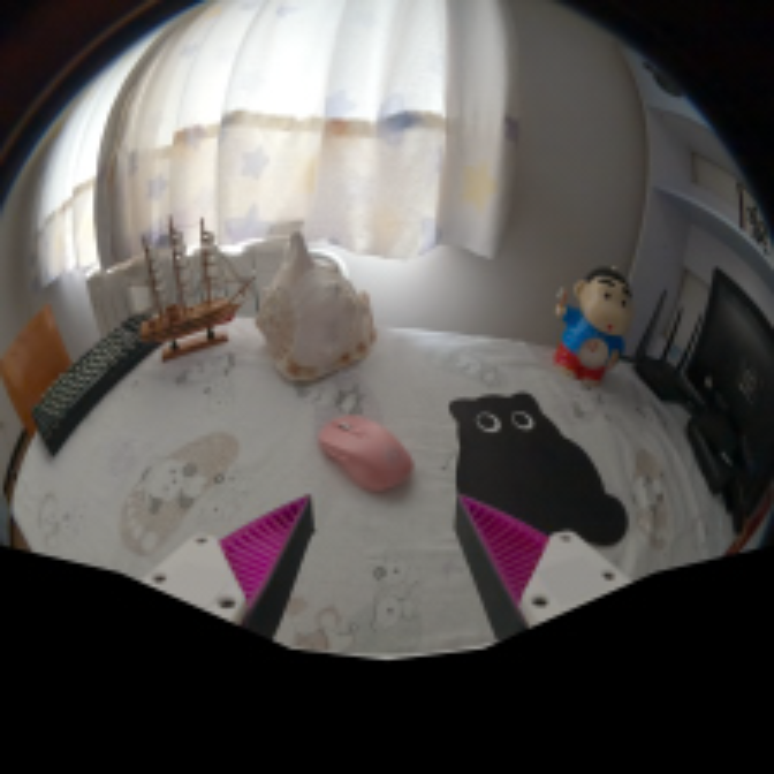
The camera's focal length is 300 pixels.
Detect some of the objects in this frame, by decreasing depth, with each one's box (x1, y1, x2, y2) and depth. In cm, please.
1. cartoon boy figurine: [553, 266, 632, 387]; 45.8 cm
2. wooden model ship: [138, 218, 252, 359]; 40.9 cm
3. large seashell: [256, 232, 377, 380]; 39.1 cm
4. black cat-shaped mouse pad: [449, 394, 629, 546]; 34.9 cm
5. pink computer mouse: [318, 415, 415, 491]; 29.7 cm

